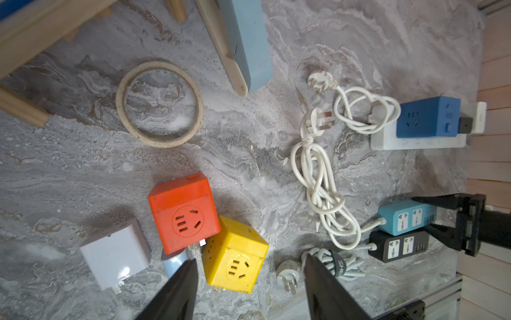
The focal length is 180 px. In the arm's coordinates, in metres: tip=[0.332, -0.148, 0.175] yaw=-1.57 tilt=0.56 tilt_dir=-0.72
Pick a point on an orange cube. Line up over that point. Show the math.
Orange cube: at (181, 202)
Going straight down, the gripper lands at: (214, 208)
Offset right in the image ≈ -0.032 m
Offset up in the image ≈ 0.009 m
Image right, in the arm's axes = (cos(yaw), sin(yaw)) = (cos(-1.57), sin(-1.57)) = (0.001, -1.000)
Image up, in the arm's axes = (-sin(yaw), cos(yaw)) = (1.000, 0.001)
Move = offset right × image right + offset up × image up = -0.032 × (0.001, -1.000) + 0.009 × (1.000, 0.001) = (0.009, 0.032) m
Goal = tip + move = (0.332, -0.148) + (0.009, 0.032) = (0.341, -0.116) m
Length of the move = √(0.009² + 0.032²) = 0.033 m
Lined up to begin with (within 0.02 m)? 0.033 ≥ 0.02, so no
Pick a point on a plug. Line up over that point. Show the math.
Plug: at (288, 276)
Going straight down, the gripper lands at: (214, 208)
Offset right in the image ≈ 0.117 m
Offset up in the image ≈ -0.120 m
Image right, in the arm's axes = (cos(yaw), sin(yaw)) = (cos(-1.57), sin(-1.57)) = (0.001, -1.000)
Image up, in the arm's axes = (-sin(yaw), cos(yaw)) = (1.000, 0.001)
Move = offset right × image right + offset up × image up = 0.117 × (0.001, -1.000) + (-0.120) × (1.000, 0.001) = (-0.120, -0.117) m
Goal = tip + move = (0.332, -0.148) + (-0.120, -0.117) = (0.212, -0.265) m
Length of the move = √((-0.120)² + (-0.117)²) = 0.168 m
Lined up to begin with (within 0.02 m)? 0.168 ≥ 0.02, so no
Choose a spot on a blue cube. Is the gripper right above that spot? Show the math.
Blue cube: at (430, 117)
Going straight down, the gripper lands at: (214, 208)
Offset right in the image ≈ 0.346 m
Offset up in the image ≈ 0.109 m
Image right, in the arm's axes = (cos(yaw), sin(yaw)) = (cos(-1.57), sin(-1.57)) = (0.001, -1.000)
Image up, in the arm's axes = (-sin(yaw), cos(yaw)) = (1.000, 0.001)
Move = offset right × image right + offset up × image up = 0.346 × (0.001, -1.000) + 0.109 × (1.000, 0.001) = (0.109, -0.346) m
Goal = tip + move = (0.332, -0.148) + (0.109, -0.346) = (0.441, -0.494) m
Length of the move = √(0.109² + (-0.346)²) = 0.363 m
Lined up (within 0.02 m)? 0.363 ≥ 0.02, so no
